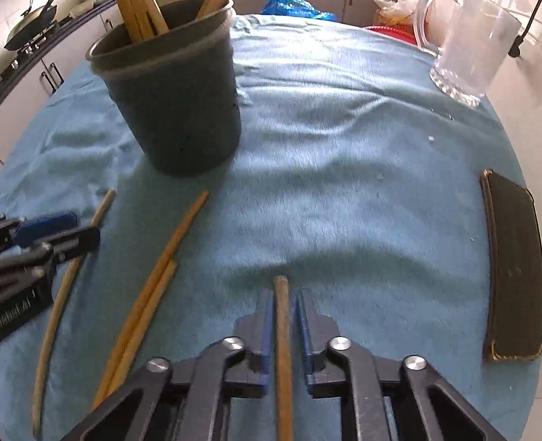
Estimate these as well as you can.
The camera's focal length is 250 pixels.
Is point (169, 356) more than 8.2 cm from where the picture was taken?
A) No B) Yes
B) Yes
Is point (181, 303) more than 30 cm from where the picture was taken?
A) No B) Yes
A) No
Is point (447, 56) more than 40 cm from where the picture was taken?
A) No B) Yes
A) No
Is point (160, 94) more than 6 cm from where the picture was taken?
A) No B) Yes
B) Yes
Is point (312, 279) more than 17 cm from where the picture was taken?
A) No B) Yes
A) No
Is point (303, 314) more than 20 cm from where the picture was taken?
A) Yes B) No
B) No
